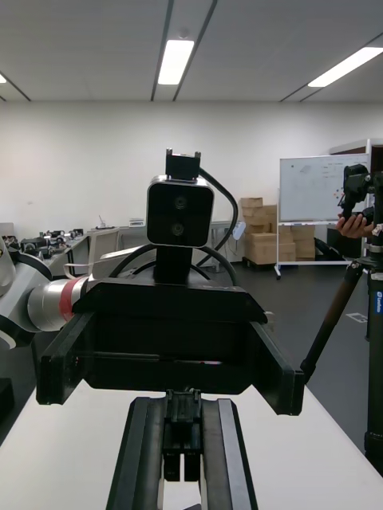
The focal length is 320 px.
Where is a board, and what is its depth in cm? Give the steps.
Location: (317, 188)
Edge pixels: (322, 156), (325, 220)
Size in the image = √((325 − 322)² + (220 − 156)²) = 64 px
Real size ≈ 90.1 cm
Depth = focal length × real size ÷ size in the image = 320 × 90.1 ÷ 64 = 450.5 cm
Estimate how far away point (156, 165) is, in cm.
508.4
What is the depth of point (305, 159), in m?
4.448
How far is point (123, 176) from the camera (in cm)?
502.3
